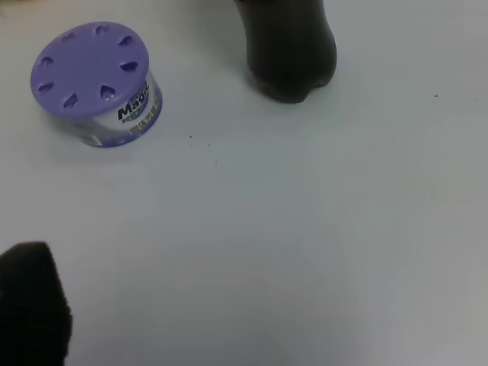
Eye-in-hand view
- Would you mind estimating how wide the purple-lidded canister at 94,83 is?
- About 7.2 cm.
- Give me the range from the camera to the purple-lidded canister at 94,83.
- About 41.4 cm.
